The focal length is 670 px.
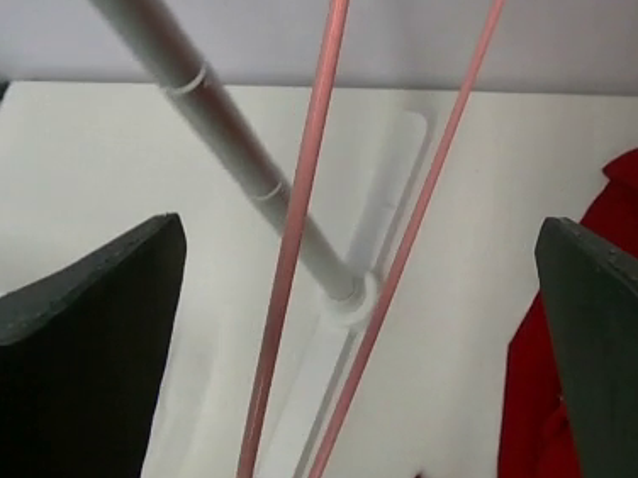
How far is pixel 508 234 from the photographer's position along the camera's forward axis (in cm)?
61.3

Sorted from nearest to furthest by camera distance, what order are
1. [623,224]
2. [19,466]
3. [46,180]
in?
[19,466]
[623,224]
[46,180]

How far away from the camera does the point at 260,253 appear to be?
66.5 cm

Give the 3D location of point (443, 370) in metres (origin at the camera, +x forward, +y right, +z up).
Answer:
(0.567, 0.107, -0.113)

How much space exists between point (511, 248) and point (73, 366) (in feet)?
1.80

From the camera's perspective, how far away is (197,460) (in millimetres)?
579

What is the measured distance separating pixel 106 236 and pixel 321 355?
0.942 feet

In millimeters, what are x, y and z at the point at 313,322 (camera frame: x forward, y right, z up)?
(616, -5, -77)

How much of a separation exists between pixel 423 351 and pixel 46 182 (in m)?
0.48

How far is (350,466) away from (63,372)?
0.48 meters

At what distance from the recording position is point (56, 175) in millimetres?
783

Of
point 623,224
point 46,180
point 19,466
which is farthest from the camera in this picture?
point 46,180

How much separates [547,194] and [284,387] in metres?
0.30

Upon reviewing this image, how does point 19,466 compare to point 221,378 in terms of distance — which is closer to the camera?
point 19,466

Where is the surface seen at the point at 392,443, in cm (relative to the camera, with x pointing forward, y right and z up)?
(54.8, 6.1, -16.9)

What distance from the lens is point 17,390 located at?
3.36 inches

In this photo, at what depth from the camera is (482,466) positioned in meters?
0.52

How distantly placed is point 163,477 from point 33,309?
0.53m

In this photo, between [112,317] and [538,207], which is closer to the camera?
[112,317]

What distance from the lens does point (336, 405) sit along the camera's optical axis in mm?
572

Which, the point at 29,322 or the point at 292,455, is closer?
the point at 29,322

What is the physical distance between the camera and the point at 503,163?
0.65 metres

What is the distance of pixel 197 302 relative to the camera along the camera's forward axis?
65.5cm
